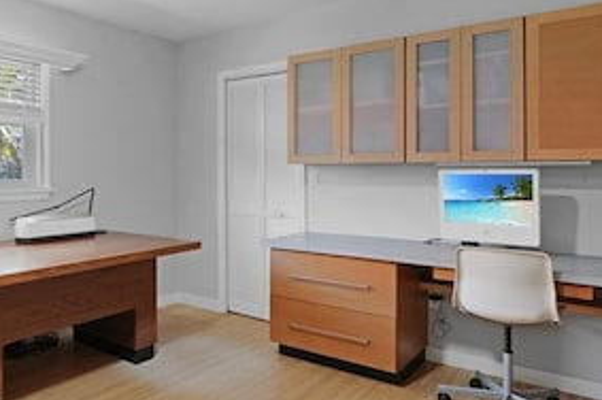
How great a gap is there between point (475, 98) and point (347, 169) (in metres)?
1.00

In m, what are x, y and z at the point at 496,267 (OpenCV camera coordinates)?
(0.83, 0.29, 2.49)

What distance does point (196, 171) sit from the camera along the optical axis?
4.30m

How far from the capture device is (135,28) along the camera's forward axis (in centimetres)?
384

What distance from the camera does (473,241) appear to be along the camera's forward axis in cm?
299

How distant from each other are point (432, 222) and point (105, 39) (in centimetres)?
274

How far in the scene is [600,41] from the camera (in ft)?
8.63

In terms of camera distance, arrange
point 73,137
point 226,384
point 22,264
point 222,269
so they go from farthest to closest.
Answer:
point 222,269, point 73,137, point 226,384, point 22,264

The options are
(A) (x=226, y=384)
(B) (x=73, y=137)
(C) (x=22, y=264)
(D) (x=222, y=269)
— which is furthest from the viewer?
(D) (x=222, y=269)

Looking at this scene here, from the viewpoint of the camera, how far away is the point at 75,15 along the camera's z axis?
11.0 feet

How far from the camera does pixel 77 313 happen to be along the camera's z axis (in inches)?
102

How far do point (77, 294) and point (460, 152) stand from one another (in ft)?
7.37

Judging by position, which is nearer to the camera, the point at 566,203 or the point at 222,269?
the point at 566,203

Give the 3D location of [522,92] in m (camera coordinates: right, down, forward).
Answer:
(1.07, -0.56, 2.78)

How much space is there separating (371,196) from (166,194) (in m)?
1.83

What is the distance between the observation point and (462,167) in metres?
3.18

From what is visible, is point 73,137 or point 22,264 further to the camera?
point 73,137

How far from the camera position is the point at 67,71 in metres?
3.28

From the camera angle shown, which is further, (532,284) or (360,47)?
(360,47)

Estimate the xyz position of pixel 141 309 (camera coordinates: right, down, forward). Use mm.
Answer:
(-1034, 684, 3005)

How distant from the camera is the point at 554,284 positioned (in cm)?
248

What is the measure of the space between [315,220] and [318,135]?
0.71m

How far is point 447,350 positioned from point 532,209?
3.43 feet
